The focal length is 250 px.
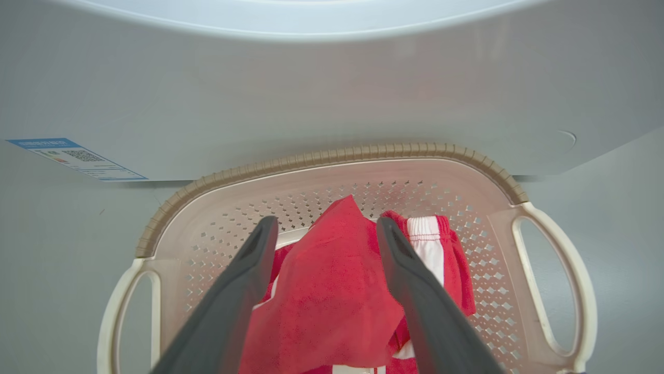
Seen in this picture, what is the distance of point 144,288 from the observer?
9.95 inches

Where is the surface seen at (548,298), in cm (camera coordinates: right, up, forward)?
(31.1, -14.3, 35.4)

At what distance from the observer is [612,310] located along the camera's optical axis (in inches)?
14.34

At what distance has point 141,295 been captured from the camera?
25.2 cm

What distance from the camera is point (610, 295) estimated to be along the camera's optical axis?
0.371 meters

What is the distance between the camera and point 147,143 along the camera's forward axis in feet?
0.650

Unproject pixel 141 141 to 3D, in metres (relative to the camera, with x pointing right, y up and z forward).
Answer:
(-0.149, 0.046, 0.194)

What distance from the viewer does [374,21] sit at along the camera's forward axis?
0.429 ft

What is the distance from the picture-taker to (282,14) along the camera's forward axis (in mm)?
127

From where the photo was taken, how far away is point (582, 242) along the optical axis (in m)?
0.383

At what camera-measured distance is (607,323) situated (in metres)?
0.358
